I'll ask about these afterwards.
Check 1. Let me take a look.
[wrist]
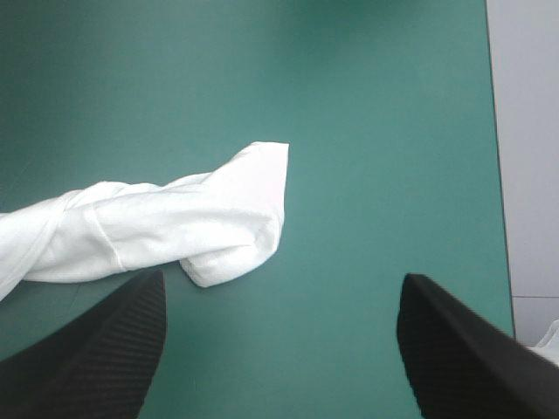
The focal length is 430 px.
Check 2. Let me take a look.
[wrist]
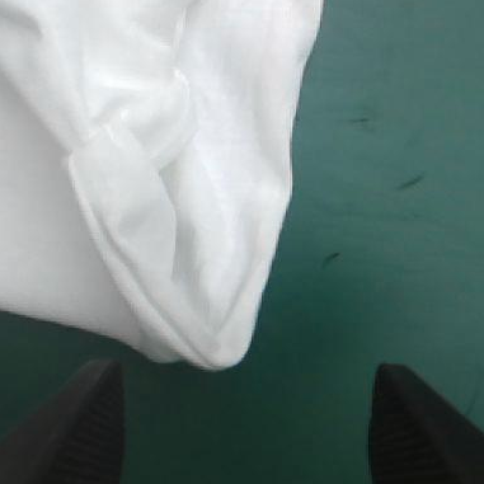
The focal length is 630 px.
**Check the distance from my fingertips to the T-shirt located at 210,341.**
4.5 cm

